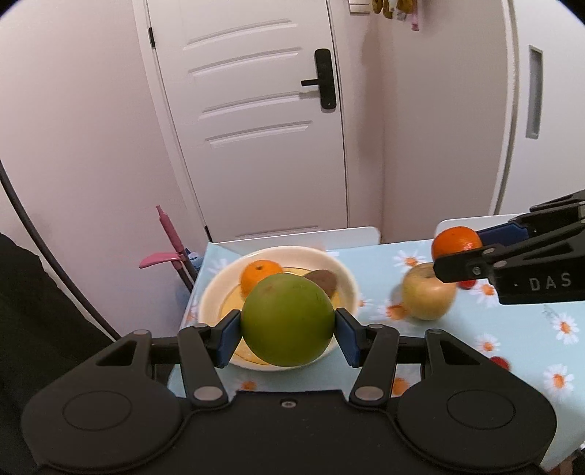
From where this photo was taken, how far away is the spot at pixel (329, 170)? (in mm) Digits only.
1265
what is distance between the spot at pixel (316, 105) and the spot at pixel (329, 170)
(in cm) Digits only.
32.5
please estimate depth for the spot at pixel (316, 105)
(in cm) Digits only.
106.9
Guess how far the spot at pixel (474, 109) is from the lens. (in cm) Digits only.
43.5
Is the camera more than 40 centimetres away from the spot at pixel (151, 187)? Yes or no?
Yes.
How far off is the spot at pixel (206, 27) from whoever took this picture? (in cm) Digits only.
82.7
